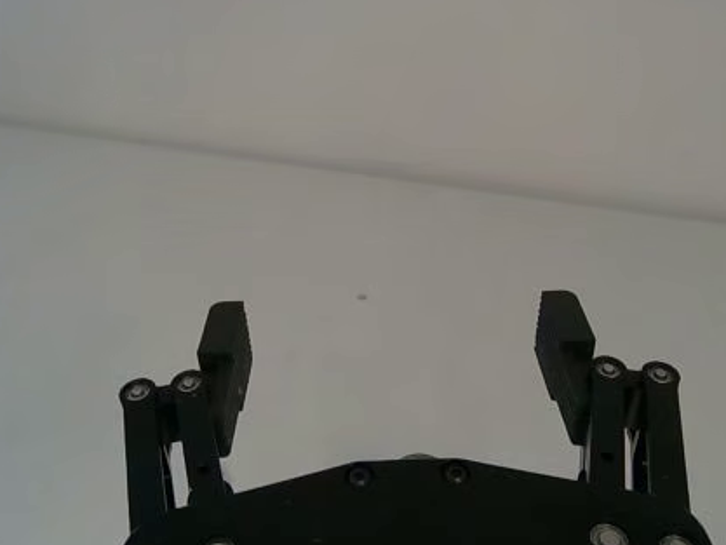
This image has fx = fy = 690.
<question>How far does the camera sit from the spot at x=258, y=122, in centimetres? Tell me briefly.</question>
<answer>The distance from the camera to the spot at x=258, y=122 is 57.2 cm.</answer>
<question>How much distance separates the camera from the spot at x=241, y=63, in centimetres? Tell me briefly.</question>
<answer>The camera is separated from the spot at x=241, y=63 by 54.5 cm.</answer>
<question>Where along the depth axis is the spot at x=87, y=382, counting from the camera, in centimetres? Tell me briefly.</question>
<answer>Relative to the camera, the spot at x=87, y=382 sits at a depth of 34.8 cm.</answer>
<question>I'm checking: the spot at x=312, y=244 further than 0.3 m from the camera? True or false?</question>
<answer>True</answer>
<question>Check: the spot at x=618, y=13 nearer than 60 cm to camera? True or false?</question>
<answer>True</answer>
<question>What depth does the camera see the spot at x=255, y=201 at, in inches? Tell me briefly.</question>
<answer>From the lens, the spot at x=255, y=201 is about 20.0 in away.</answer>
